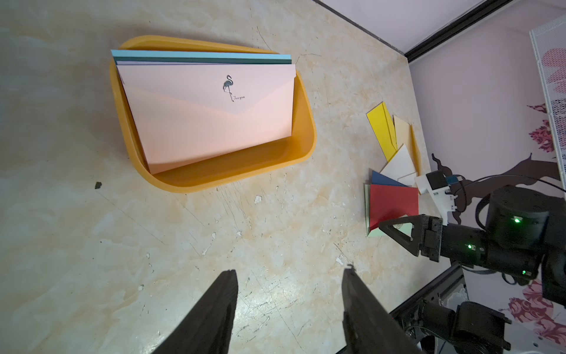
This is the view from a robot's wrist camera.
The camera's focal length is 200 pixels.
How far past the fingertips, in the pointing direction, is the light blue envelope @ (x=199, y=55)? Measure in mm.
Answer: Estimated 195 mm.
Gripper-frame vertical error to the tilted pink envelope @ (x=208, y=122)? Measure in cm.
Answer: Go 2.5 cm up.
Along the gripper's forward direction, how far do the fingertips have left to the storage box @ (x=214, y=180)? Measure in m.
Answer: Approximately 0.130 m.
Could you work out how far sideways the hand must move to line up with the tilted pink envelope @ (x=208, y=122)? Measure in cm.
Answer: 9.7 cm left, approximately.
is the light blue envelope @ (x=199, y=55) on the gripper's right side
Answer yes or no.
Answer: No
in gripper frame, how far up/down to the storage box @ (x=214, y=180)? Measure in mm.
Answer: Move 22 mm down.
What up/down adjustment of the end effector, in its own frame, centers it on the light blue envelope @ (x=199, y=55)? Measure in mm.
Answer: Move the gripper 95 mm up.
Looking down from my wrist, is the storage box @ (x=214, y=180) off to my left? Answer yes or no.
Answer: Yes
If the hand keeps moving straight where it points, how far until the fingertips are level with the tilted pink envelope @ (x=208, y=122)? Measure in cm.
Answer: 18.8 cm more.
